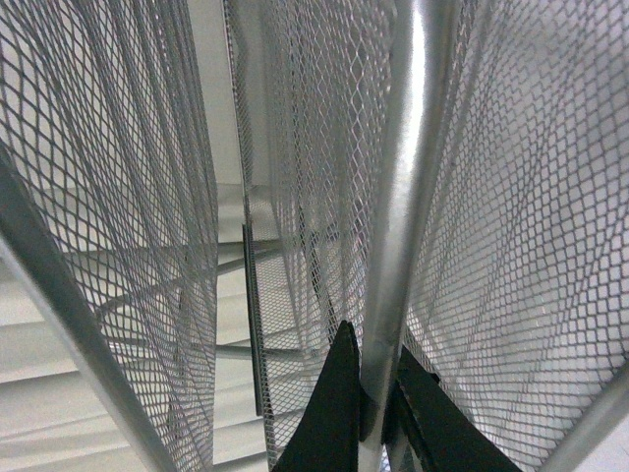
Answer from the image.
### How far apart, point to point, are the spot at x=363, y=377 and the rack at pixel x=403, y=197? Report lengths in inches.
roughly 1.5 inches

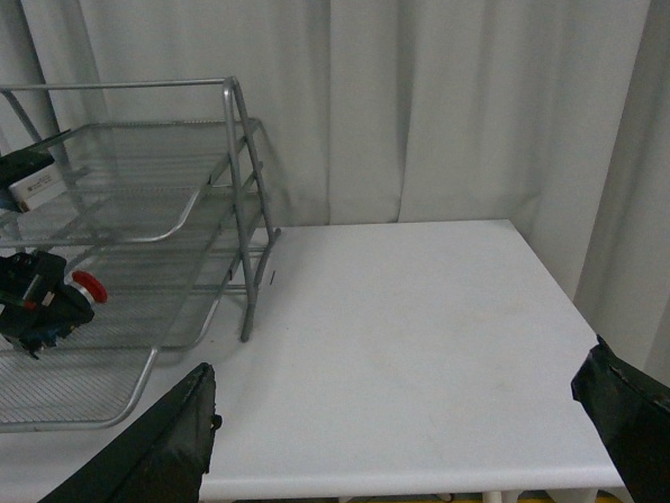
### How far apart, point to point, are the spot at x=585, y=214 and the button at pixel x=91, y=286? Report lengths in inches.
roughly 25.7 inches

